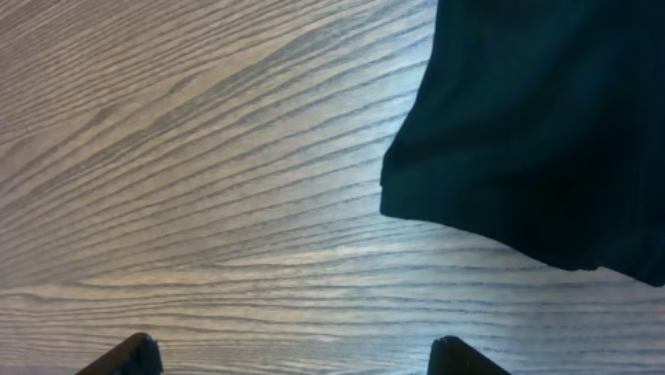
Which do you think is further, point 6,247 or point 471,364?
point 6,247

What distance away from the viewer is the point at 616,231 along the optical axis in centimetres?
19.9

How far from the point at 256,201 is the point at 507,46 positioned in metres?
0.155

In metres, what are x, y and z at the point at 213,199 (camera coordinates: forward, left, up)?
(0.278, 0.076, -0.008)

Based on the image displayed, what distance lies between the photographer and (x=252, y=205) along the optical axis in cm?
26.9

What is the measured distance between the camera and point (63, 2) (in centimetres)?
30.1

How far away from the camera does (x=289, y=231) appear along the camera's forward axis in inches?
10.34

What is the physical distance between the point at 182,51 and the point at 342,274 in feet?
0.551

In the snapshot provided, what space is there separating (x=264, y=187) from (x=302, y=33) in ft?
0.294

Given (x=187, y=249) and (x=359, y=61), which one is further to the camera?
(x=187, y=249)

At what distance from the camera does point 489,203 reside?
0.218 meters

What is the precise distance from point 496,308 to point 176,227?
0.199 m

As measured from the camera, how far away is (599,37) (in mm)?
190

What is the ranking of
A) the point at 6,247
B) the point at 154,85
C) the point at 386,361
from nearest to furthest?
1. the point at 386,361
2. the point at 154,85
3. the point at 6,247

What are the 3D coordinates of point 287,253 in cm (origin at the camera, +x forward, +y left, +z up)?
(26.5, 2.7, -3.9)

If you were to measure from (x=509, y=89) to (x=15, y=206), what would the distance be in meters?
0.377

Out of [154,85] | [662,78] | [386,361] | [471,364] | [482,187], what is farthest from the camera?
[154,85]

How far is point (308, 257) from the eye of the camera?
0.260 metres

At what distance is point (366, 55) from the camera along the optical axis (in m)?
0.234

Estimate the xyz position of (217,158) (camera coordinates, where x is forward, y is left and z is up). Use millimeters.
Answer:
(273, 72, 18)

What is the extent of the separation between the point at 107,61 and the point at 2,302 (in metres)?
0.253

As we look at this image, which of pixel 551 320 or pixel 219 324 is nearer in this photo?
pixel 551 320

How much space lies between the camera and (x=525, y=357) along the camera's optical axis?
0.226m
